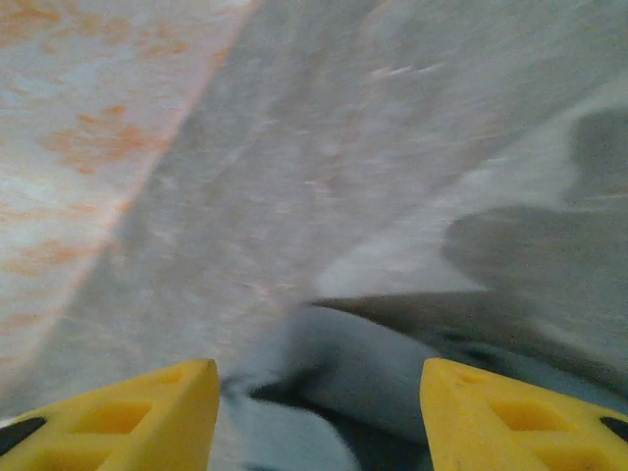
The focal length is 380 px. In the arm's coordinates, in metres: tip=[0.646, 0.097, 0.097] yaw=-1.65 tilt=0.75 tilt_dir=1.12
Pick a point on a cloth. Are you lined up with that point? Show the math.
Cloth: at (321, 396)
Spot straight below the gripper: (438, 297)
Offset right in the image: about -0.044 m
Offset up in the image: about -0.054 m
Image right, in the arm's axes = (cos(yaw), sin(yaw)) = (cos(-1.65), sin(-1.65)) = (-0.079, -0.997)
Image up, in the arm's axes = (-sin(yaw), cos(yaw)) = (0.997, -0.079)
Move = offset right * image right + offset up * image up = -0.044 * (-0.079, -0.997) + (-0.054) * (0.997, -0.079) = (-0.050, 0.048) m
Target = tip + move = (0.646, 0.097) + (-0.050, 0.048) = (0.596, 0.145) m
Distance to move = sqrt((-0.050)^2 + 0.048^2) = 0.069 m
Lined up (within 0.02 m)? 0.069 >= 0.02, so no
